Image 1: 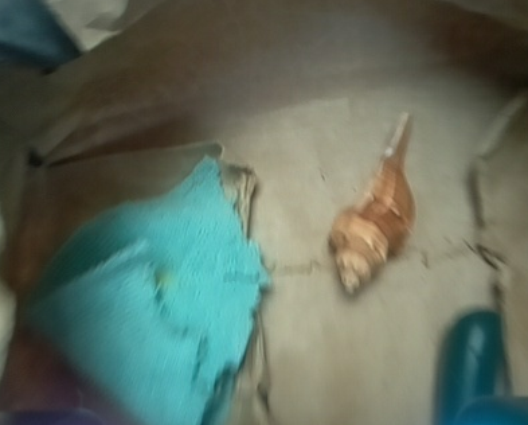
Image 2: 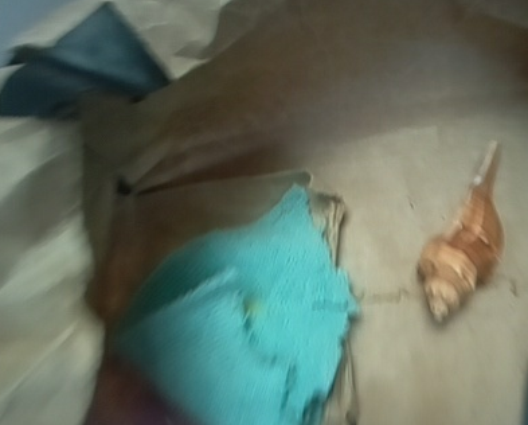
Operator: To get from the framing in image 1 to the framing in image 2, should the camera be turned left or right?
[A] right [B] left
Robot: B
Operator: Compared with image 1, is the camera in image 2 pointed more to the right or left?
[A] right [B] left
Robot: B
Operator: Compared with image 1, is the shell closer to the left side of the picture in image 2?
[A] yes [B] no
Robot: B
